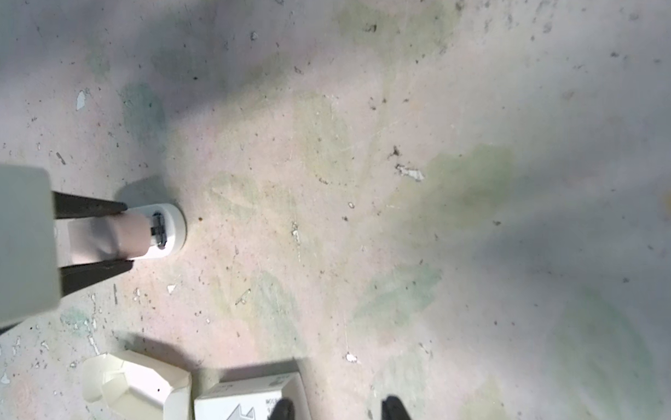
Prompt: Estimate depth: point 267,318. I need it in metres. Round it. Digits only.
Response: 0.18

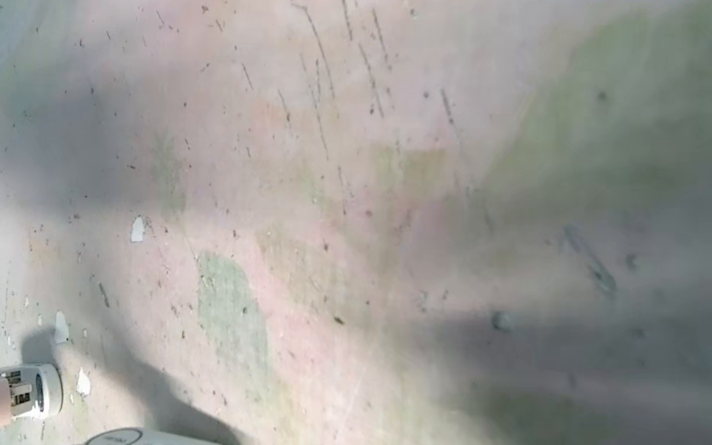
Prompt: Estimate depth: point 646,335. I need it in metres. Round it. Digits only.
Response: 0.10

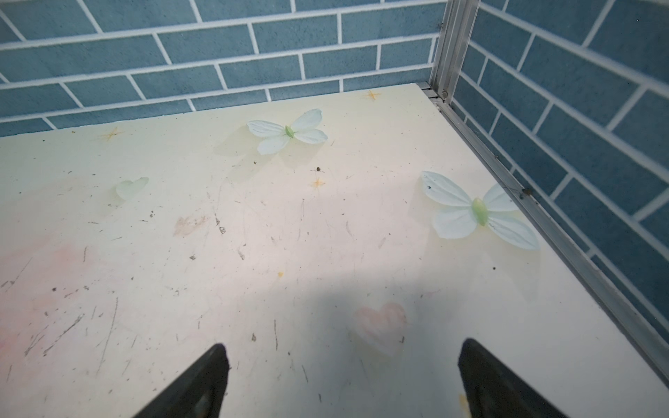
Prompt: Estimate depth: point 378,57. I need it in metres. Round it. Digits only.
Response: 0.38

